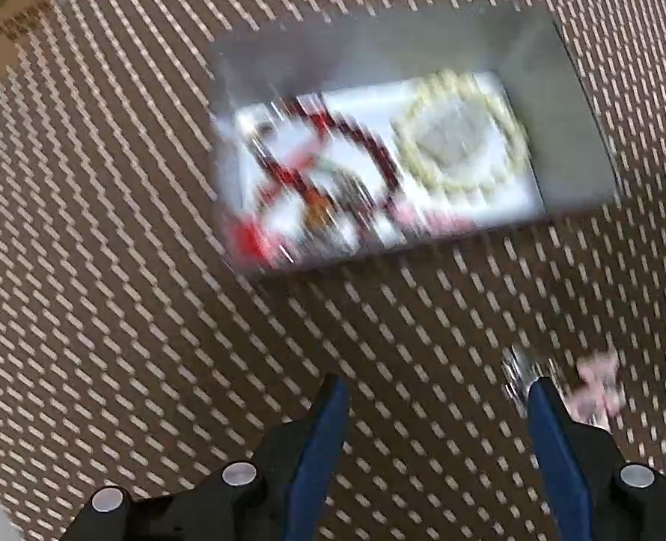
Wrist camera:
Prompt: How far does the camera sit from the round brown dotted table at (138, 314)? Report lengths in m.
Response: 0.200 m

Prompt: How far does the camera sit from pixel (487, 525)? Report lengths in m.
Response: 0.178 m

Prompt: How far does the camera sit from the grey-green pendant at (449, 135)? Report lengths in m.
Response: 0.210 m

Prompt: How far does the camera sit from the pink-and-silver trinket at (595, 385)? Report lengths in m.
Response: 0.189 m

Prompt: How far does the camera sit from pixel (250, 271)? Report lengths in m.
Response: 0.202 m

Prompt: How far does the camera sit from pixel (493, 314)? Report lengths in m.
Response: 0.197 m

